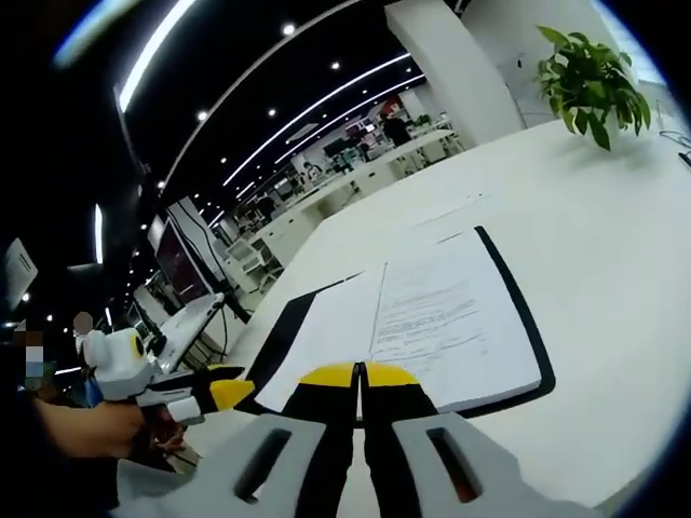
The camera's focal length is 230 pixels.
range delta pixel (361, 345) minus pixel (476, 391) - 13.8 cm
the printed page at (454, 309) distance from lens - 25.4 cm
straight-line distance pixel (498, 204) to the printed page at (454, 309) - 28.8 cm
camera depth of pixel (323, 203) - 328.9 cm
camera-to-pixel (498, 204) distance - 39.3 cm
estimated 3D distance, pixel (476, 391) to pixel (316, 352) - 24.8 cm
